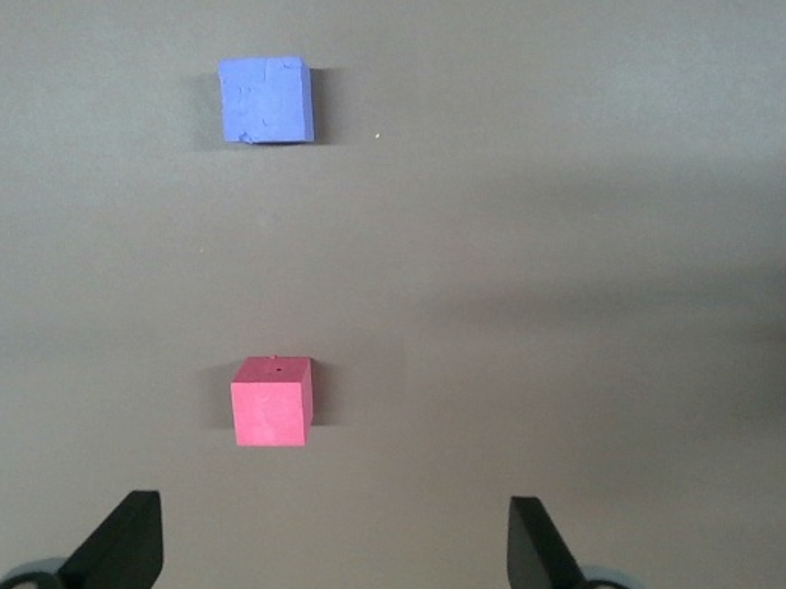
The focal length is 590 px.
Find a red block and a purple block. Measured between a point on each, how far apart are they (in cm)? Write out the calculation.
Red block: pixel (273, 403), depth ~ 49.5 cm
Purple block: pixel (266, 102), depth ~ 43.2 cm
Gap across the image ~ 23.1 cm
Depth gap = 49.5 - 43.2 = 6.3 cm
Straight-line distance = sqrt(gap across the image**2 + depth gap**2) = sqrt(23.1**2 + 6.3**2) = 23.9 cm
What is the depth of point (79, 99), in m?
0.488
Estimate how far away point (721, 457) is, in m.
0.564
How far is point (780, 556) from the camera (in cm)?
59.1
